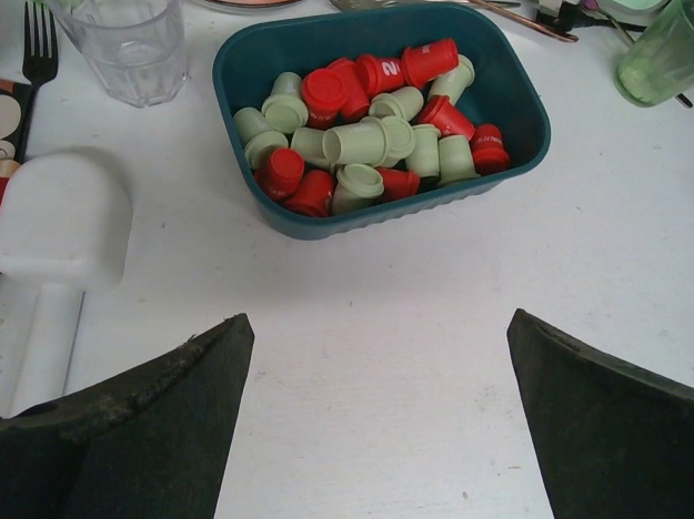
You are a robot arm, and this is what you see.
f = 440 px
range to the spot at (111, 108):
0.341 m
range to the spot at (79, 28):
0.267 m
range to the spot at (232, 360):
0.125 m
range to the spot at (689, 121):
0.470 m
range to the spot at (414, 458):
0.308 m
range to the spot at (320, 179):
0.327 m
